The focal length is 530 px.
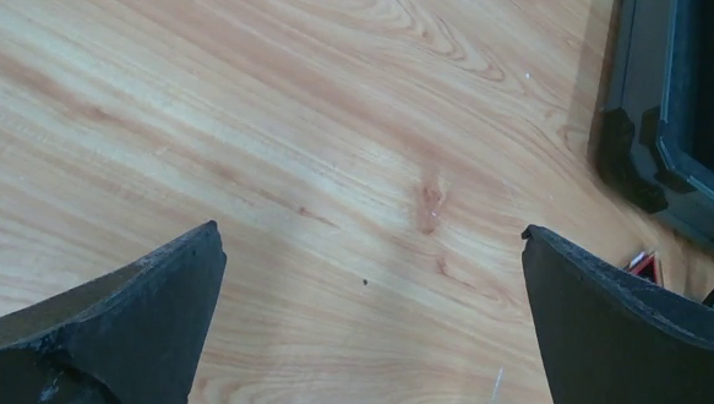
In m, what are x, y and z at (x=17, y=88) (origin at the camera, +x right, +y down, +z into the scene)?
(-0.129, -0.043, 0.203)

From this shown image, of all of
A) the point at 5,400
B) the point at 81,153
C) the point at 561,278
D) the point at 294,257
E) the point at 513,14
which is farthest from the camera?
the point at 513,14

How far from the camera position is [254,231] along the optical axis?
0.754ft

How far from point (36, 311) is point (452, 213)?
21.3 cm

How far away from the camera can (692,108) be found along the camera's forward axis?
33.4 centimetres

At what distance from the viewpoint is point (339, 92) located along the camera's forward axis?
26.3cm

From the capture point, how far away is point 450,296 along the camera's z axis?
0.866ft

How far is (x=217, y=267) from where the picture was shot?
14.9 cm

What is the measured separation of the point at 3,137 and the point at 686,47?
0.39 m

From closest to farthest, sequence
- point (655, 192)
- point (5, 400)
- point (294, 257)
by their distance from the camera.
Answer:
point (5, 400), point (294, 257), point (655, 192)

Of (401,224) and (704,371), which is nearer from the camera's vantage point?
(704,371)

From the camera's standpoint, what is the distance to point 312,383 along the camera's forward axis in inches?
8.92

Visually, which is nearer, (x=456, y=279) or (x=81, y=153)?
(x=81, y=153)

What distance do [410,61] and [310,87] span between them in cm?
6.3

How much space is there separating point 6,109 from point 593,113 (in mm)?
321

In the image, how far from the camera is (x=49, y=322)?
3.24 inches

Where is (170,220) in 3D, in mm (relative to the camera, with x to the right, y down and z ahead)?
(-75, 7, 216)

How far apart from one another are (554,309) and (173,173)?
0.16m

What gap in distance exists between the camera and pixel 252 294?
0.22 metres

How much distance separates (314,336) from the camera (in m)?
0.23

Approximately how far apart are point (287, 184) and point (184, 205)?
0.149ft

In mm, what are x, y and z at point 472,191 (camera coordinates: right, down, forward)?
(62, -6, 284)

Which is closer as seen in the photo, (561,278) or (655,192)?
(561,278)
